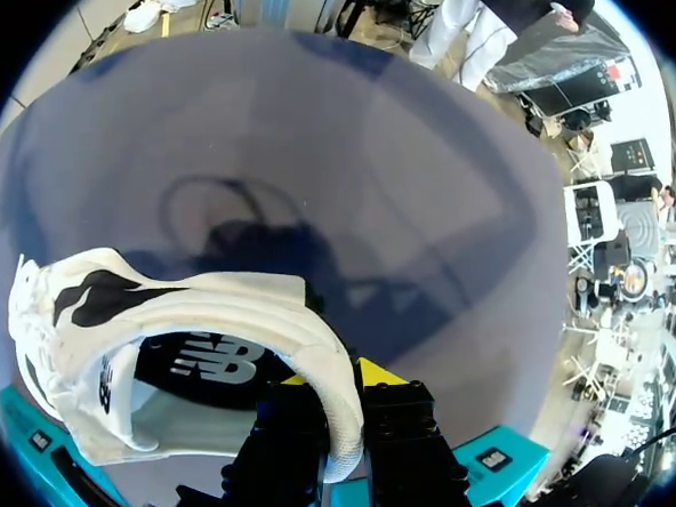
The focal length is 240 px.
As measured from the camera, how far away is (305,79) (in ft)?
0.780

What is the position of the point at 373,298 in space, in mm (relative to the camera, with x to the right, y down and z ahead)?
(38, 47, 247)

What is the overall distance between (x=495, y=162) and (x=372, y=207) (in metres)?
0.255

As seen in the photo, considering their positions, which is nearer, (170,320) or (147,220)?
(170,320)

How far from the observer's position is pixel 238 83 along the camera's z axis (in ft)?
0.707

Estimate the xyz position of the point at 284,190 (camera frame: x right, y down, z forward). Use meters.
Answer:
(-0.052, -0.062, 0.228)

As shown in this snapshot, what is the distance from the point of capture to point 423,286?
26.5 cm

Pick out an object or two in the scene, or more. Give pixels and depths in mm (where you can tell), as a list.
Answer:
- dark grey table [384,194]: 257 mm
- white fabric sneaker [240,308]

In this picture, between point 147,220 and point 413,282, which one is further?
point 413,282

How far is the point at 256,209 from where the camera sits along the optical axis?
21.9cm

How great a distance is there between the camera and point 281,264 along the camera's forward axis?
0.223 m

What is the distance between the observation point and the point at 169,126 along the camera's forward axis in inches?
7.60

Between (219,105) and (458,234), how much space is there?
0.329 metres

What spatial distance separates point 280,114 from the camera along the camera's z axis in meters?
0.229

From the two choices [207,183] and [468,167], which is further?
[468,167]

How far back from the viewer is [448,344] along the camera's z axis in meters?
0.273

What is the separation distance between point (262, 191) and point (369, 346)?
0.194m

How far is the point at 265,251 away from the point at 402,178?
0.172 meters
